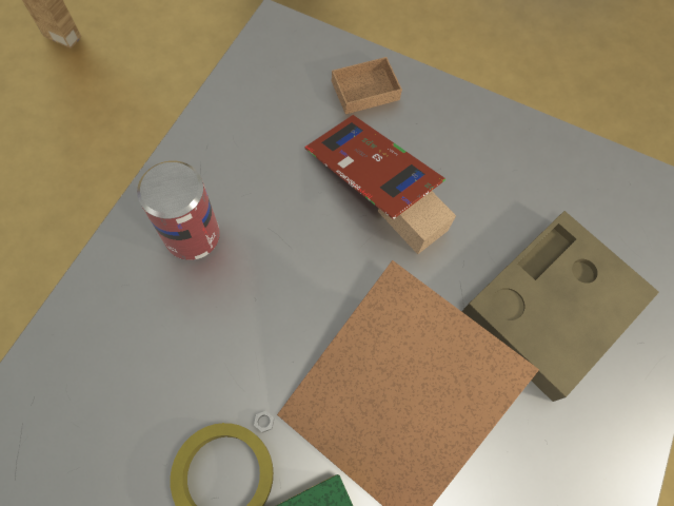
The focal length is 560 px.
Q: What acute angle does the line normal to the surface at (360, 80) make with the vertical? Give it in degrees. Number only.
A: 1
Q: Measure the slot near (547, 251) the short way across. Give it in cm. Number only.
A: 2.8
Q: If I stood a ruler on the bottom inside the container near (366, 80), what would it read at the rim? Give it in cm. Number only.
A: 2.0
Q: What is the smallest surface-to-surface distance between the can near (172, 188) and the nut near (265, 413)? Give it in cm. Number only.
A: 19.4
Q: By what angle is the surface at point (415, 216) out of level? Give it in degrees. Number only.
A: 0
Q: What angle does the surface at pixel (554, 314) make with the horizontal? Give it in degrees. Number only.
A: 0
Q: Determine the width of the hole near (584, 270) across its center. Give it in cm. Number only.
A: 3.0
